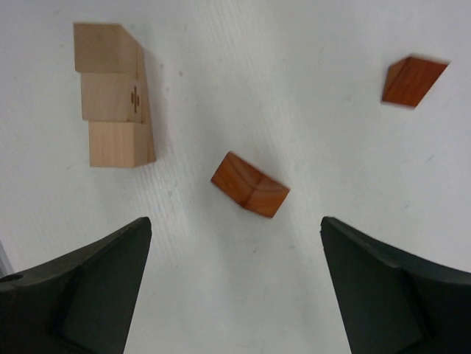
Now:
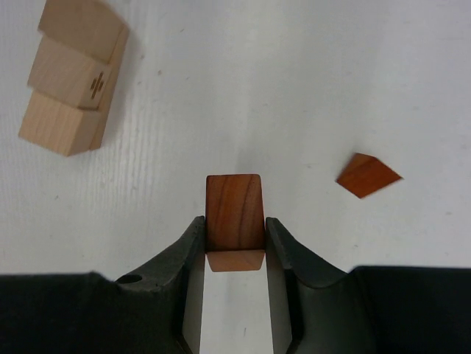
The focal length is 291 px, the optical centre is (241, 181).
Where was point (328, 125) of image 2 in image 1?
[350, 51]
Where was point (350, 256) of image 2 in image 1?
[429, 169]
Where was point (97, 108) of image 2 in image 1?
[142, 122]
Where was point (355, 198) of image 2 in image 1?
[409, 108]
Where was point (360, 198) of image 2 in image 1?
[413, 106]
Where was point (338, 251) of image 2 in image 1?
[415, 169]
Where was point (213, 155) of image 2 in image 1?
[256, 125]
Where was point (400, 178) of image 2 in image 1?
[447, 63]
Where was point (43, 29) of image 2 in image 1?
[79, 68]
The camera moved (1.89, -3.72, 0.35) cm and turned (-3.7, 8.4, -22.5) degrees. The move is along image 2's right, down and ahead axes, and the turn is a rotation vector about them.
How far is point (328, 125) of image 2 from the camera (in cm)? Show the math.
In image 1: (350, 51)
Lens distortion: small
With the camera's turn undone = (350, 51) rotated by (3.7, -8.4, 22.5) degrees = (350, 79)
Shift in y = 79 − 125 = -46 px
Pixels from centre = 79 − 181 = -102 px
Depth = (focal length × move down − pixels from centre × move ahead) / shift = (291 × (-3.72) − (-102) × 0.35) / (-46) = (-1082.52 − (-35.7)) / (-46) = -1046.82 / (-46) = 22.8 cm
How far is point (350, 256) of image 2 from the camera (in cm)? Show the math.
In image 1: (429, 169)
Lens distortion: small
With the camera's turn undone = (429, 169) rotated by (3.7, -8.4, 22.5) degrees = (369, 212)
Shift in y = 212 − 256 = -44 px
Pixels from centre = 212 − 181 = 31 px
Depth = (focal length × move down − pixels from centre × move ahead) / shift = (291 × (-3.72) − 31 × 0.35) / (-44) = (-1082.52 − 10.85) / (-44) = -1093.37 / (-44) = 24.8 cm
